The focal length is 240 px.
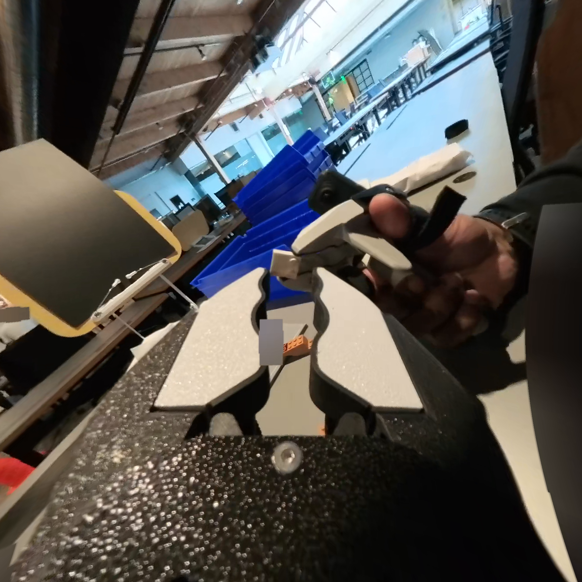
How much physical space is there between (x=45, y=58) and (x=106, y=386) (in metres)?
3.181

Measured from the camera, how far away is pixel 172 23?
364.1 centimetres

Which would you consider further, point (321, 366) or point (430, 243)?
point (430, 243)

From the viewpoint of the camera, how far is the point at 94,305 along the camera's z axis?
1.834 feet

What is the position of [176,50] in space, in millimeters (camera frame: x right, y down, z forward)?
(-1970, -4135, 4203)

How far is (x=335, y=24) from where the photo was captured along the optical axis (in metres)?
4.844

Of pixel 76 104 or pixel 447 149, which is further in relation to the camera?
pixel 76 104

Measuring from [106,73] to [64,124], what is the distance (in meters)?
1.379

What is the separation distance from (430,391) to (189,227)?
2.271 meters

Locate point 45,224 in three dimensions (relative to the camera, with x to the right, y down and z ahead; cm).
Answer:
(-55.6, -15.0, 55.4)

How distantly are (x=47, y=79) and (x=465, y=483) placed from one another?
4.203m

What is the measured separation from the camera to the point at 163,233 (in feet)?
2.201

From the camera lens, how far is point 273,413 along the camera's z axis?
271 mm

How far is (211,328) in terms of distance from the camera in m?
0.086

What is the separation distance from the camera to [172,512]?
42 mm

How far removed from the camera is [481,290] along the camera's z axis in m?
0.185

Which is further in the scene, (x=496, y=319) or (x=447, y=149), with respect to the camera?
(x=447, y=149)

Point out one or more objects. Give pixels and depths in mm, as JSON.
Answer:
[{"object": "orange lego brick", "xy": [296, 344], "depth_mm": 311}]
